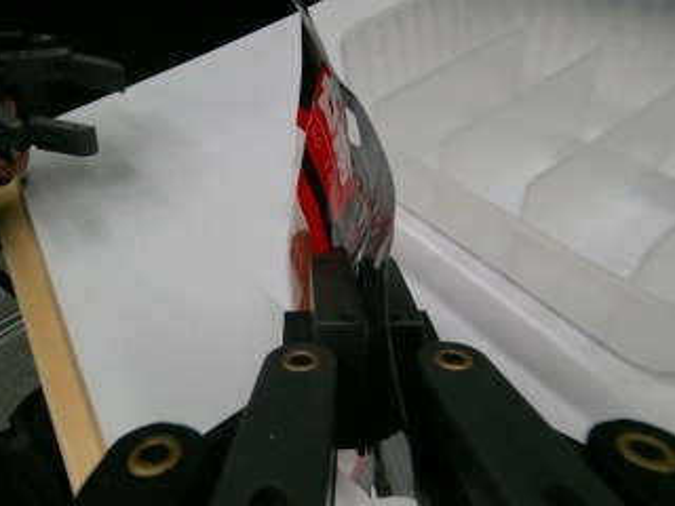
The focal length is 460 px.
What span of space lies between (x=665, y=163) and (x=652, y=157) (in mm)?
24

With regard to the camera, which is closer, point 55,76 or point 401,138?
point 401,138

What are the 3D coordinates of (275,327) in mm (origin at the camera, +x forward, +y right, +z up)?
(243, -33, -40)

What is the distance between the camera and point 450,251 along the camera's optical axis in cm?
26.1

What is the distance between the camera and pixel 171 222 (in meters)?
0.316

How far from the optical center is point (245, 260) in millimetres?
281

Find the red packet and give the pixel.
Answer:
(342,159)

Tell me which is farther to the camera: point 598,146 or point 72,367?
point 72,367

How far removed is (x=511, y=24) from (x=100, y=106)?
0.393m

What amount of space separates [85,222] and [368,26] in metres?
0.241

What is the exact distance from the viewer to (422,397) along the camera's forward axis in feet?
0.225

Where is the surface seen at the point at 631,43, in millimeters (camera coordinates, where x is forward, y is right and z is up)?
(259, 161, 115)

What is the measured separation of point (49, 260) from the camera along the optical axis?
308 millimetres

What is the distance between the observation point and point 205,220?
313mm

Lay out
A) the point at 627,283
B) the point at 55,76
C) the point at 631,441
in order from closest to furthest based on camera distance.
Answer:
the point at 631,441 → the point at 627,283 → the point at 55,76

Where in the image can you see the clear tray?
(604, 135)

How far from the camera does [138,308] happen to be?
266 millimetres

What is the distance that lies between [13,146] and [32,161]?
12.8cm

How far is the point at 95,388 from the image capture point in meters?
0.232
